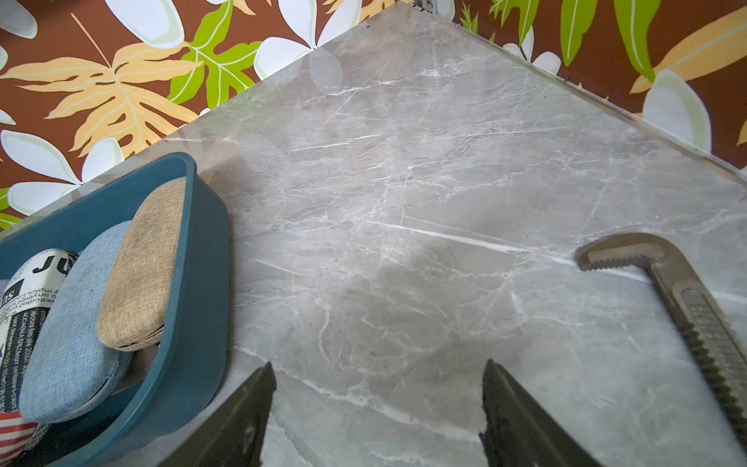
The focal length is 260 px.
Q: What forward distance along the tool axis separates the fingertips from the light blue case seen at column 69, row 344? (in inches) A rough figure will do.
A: 3 in
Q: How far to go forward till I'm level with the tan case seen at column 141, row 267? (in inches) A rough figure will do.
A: 4 in
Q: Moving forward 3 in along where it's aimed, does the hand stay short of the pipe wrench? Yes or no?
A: no
